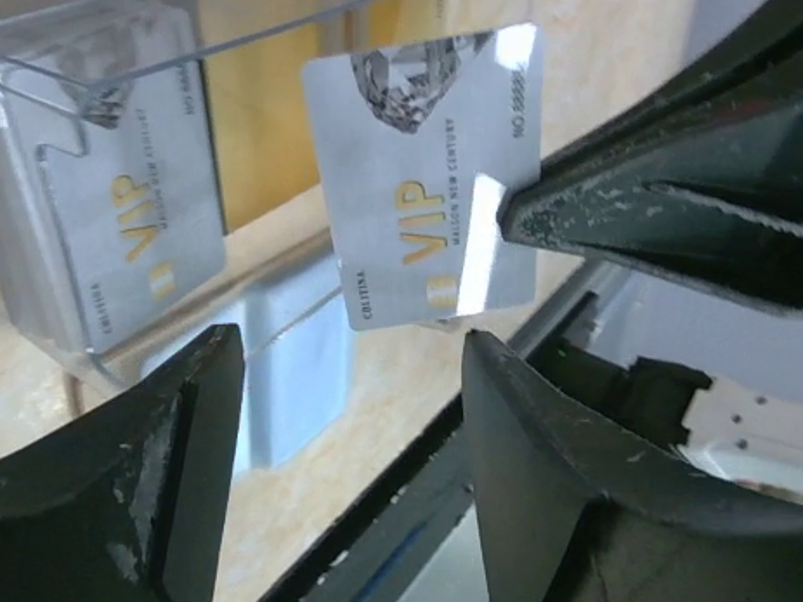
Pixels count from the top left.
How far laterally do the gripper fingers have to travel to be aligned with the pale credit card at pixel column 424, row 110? 1.7 cm right
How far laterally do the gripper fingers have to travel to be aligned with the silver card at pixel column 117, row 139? 6.1 cm left
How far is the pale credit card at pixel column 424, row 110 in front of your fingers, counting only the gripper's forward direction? About 5.4 cm
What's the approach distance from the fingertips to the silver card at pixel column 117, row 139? About 6.8 cm
